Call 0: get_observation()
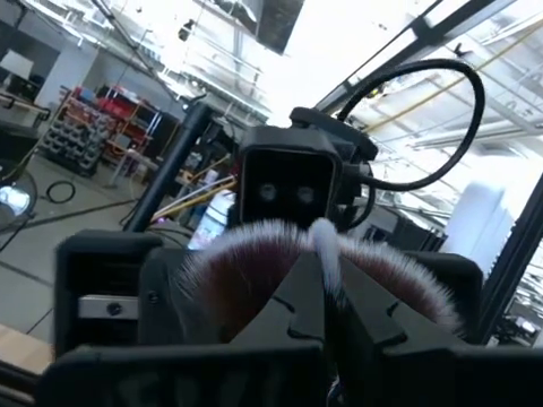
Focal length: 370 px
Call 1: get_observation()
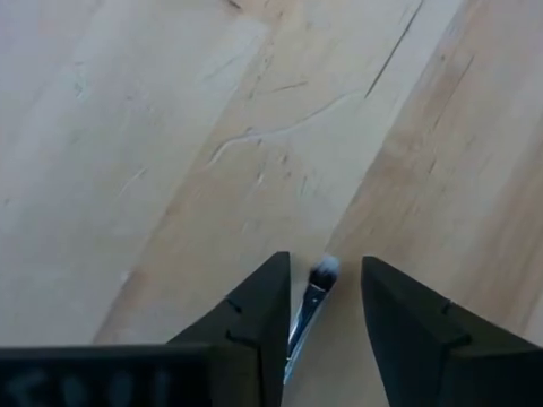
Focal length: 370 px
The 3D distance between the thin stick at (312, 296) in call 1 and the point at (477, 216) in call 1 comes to 0.05 metres.
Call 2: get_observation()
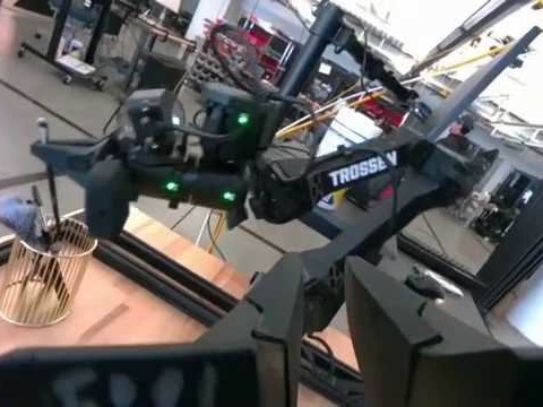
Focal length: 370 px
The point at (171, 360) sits 0.04 metres from the camera.
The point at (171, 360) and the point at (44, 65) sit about 4.60 metres from each other.
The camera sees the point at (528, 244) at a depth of 3.31 metres.
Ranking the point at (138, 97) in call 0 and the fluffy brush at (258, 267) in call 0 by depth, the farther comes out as the point at (138, 97) in call 0.
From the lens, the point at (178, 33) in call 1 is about 0.09 metres away.
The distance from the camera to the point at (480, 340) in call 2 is 0.06 metres.
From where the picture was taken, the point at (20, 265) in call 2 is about 0.41 metres away.
